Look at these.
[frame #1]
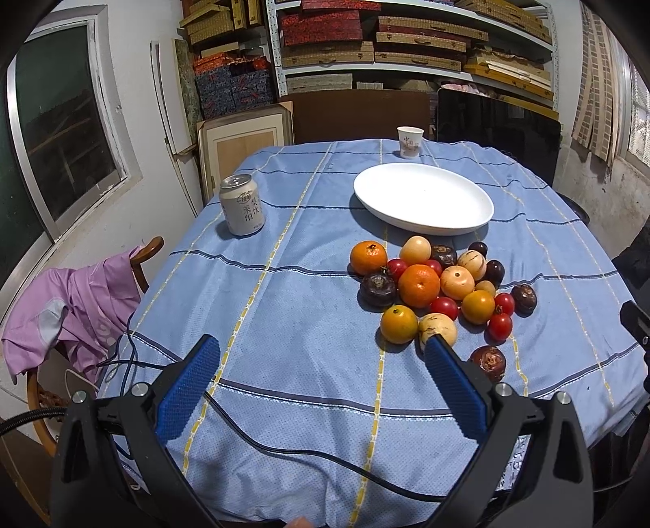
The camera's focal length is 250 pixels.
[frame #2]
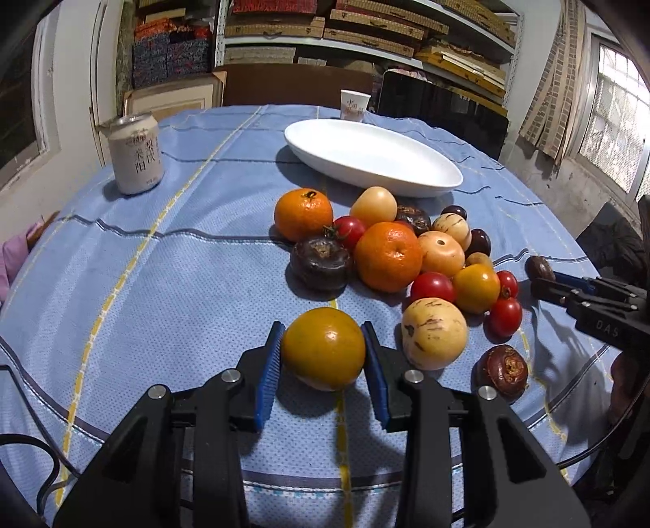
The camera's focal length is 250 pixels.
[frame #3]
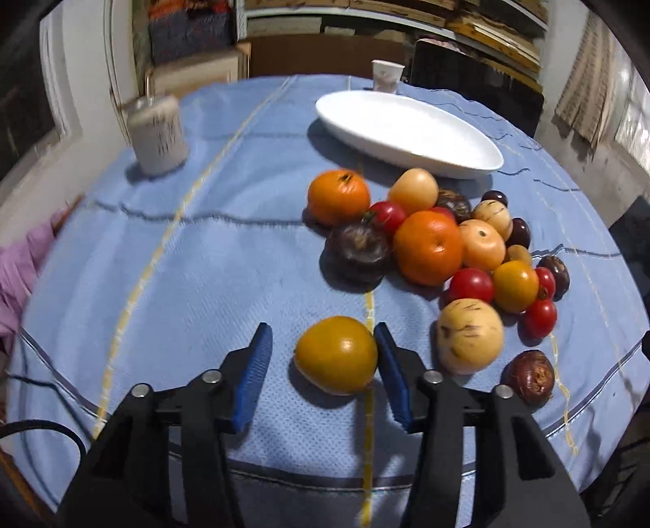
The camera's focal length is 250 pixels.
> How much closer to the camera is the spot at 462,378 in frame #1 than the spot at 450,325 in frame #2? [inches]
1.6in
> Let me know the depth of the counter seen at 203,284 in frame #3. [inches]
about 5.9in
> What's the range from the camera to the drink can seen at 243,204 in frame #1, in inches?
about 14.2in
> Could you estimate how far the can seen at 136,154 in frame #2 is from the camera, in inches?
about 7.6in
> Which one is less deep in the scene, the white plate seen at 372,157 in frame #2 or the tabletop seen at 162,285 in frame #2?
the tabletop
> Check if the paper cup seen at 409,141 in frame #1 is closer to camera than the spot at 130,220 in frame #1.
yes
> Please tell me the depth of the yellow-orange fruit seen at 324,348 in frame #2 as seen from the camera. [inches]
about 3.6in
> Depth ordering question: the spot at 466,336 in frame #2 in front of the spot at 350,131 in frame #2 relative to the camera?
yes
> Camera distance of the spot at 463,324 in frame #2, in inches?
about 4.6in
